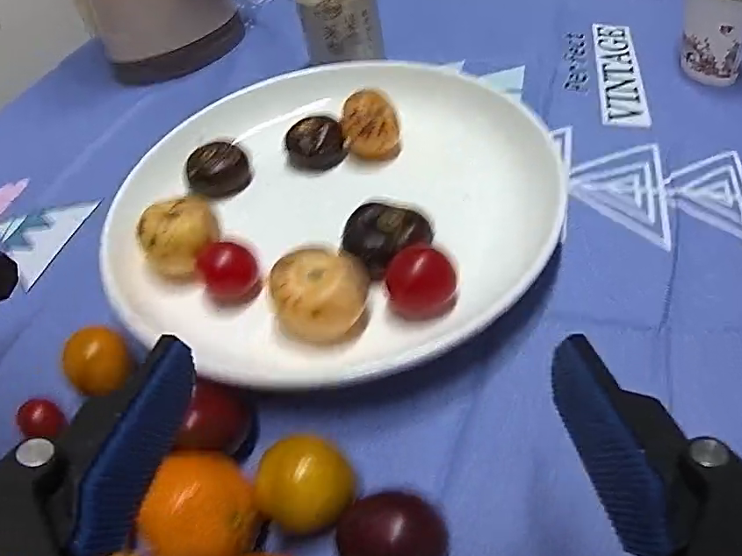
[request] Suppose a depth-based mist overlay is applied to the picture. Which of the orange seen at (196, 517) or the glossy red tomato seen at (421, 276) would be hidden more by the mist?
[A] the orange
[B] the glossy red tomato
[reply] B
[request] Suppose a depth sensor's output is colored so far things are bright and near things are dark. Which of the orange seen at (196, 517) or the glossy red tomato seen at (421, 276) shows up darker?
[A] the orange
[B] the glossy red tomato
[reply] A
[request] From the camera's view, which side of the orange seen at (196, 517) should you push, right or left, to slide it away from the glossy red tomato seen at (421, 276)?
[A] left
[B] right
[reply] B
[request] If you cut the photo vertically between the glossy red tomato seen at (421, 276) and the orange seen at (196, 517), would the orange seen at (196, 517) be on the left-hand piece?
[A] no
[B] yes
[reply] B
